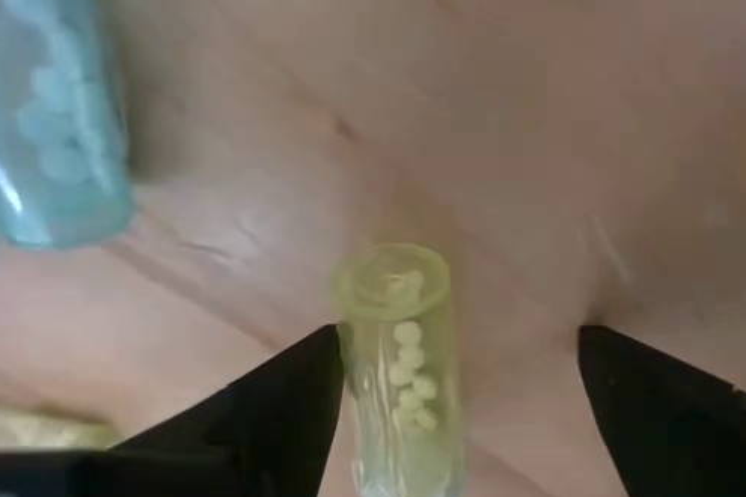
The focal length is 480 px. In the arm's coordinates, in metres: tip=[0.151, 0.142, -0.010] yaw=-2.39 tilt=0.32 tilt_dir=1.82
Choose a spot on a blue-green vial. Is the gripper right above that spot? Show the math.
Blue-green vial: pixel (39, 115)
Going straight down, the gripper lands at: (470, 332)
Error right in the picture ≈ -0.066 m
Error up in the picture ≈ 0.054 m
Picture right, in the arm's axes = (cos(yaw), sin(yaw)) = (cos(-2.39), sin(-2.39)) = (-0.731, -0.683)
Picture up, in the arm's axes = (-sin(yaw), cos(yaw)) = (0.683, -0.731)
Move = error right × picture right + error up × picture up = -0.066 × (-0.731, -0.683) + 0.054 × (0.683, -0.731) = (0.085, 0.006) m
Goal = tip + move = (0.151, 0.142) + (0.085, 0.006) = (0.236, 0.148) m
Distance to move = √(0.085² + 0.006²) = 0.085 m
Lined up (within 0.02 m)? 0.085 ≥ 0.02, so no
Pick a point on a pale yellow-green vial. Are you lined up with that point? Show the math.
Pale yellow-green vial: pixel (400, 383)
Going straight down, the gripper lands at: (470, 332)
Error right in the picture ≈ -0.013 m
Error up in the picture ≈ -0.003 m
Picture right, in the arm's axes = (cos(yaw), sin(yaw)) = (cos(-2.39), sin(-2.39)) = (-0.731, -0.683)
Picture up, in the arm's axes = (-sin(yaw), cos(yaw)) = (0.683, -0.731)
Move = error right × picture right + error up × picture up = -0.013 × (-0.731, -0.683) + (-0.003) × (0.683, -0.731) = (0.007, 0.011) m
Goal = tip + move = (0.151, 0.142) + (0.007, 0.011) = (0.158, 0.153) m
Distance to move = √(0.007² + 0.011²) = 0.013 m
Lined up (within 0.02 m)? 0.013 < 0.02, so yes
